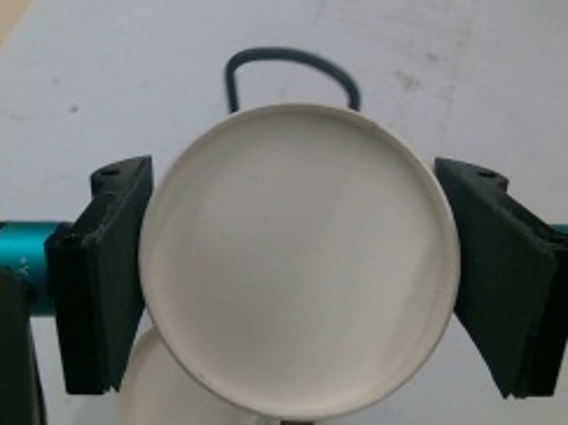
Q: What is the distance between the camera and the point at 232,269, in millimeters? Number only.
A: 93
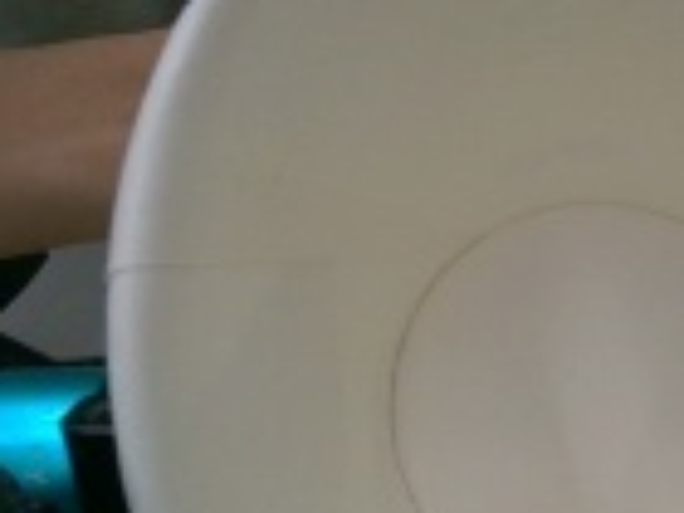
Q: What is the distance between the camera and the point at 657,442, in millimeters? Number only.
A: 93
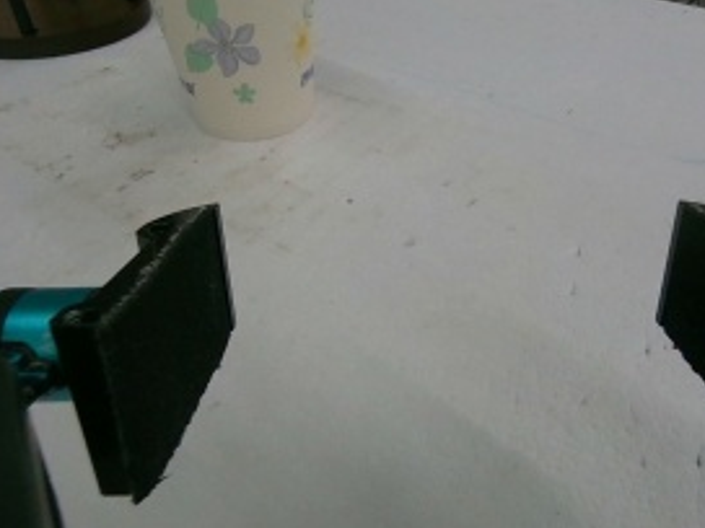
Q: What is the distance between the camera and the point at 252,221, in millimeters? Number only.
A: 197
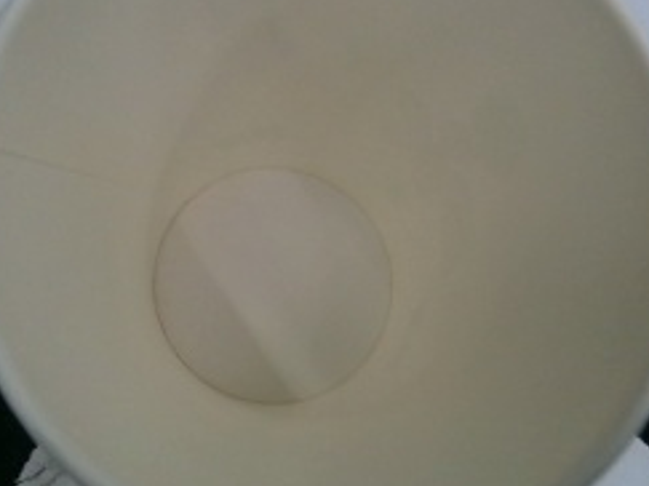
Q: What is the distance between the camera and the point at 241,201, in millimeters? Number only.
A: 108
